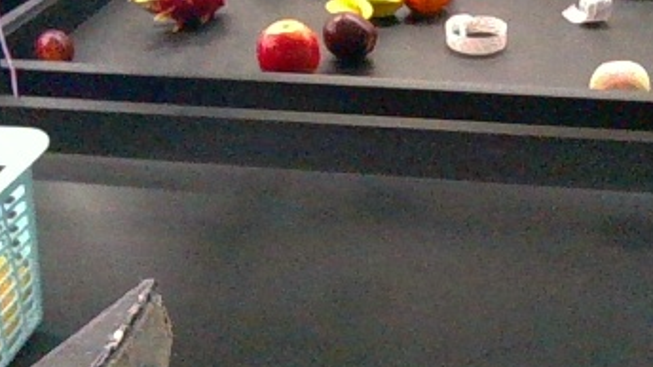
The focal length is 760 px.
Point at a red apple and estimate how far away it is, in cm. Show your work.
Location: (289, 48)
Endpoints: (257, 45), (319, 45)
Size in pixels = 319 - 257 = 62 px
True size ~ 9.1 cm
Depth = focal length * true size / size in pixels = 760 * 9.1 / 62 = 111.5 cm
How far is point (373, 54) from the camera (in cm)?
118.8
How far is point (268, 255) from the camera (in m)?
0.773
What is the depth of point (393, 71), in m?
1.140
